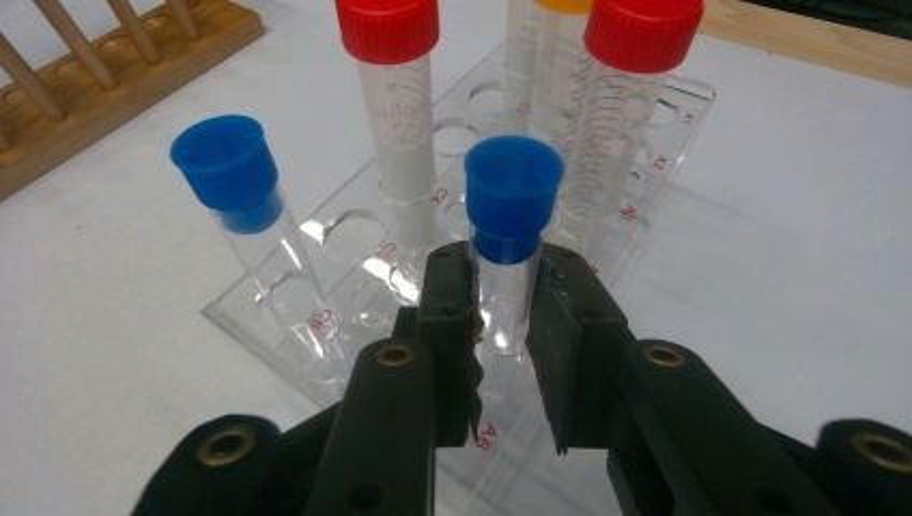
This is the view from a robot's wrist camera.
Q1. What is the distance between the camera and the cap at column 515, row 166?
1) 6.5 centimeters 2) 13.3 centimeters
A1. 1

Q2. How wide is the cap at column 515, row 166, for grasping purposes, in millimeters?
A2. 12 millimeters

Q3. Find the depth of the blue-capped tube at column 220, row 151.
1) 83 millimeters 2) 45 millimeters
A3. 1

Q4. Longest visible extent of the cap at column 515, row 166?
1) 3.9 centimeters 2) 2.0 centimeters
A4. 2

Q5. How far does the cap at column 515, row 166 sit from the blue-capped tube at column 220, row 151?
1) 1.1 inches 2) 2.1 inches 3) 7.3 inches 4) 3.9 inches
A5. 2

